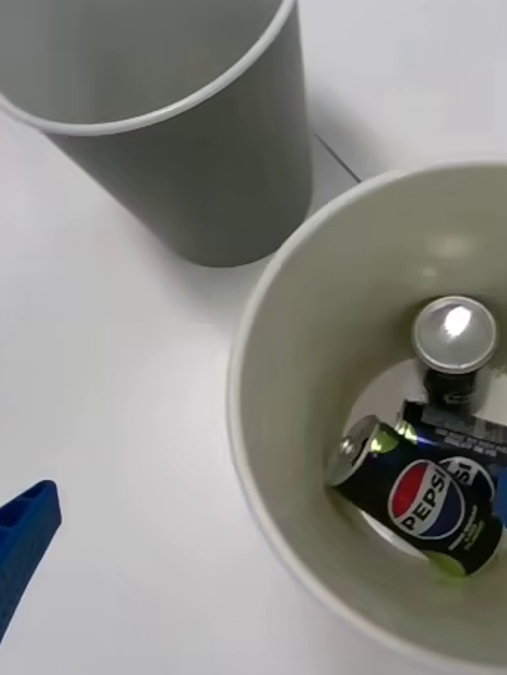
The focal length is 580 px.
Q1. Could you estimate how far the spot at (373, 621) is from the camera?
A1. 22 cm

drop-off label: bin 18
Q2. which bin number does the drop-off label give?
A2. Bin 18

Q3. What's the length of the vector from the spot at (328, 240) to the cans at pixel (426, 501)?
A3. 18 cm

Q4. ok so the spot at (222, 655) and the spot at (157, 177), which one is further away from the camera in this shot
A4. The spot at (222, 655)

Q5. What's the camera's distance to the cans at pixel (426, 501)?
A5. 35 cm

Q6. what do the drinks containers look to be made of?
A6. They look like metal, probably aluminium.

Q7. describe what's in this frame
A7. Two round bins stand on a white surface, the right one holding a few dark drinks cans, with blue gripper parts at the edges.

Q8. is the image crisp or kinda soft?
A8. It's a bit soft, with fine detail smeared.

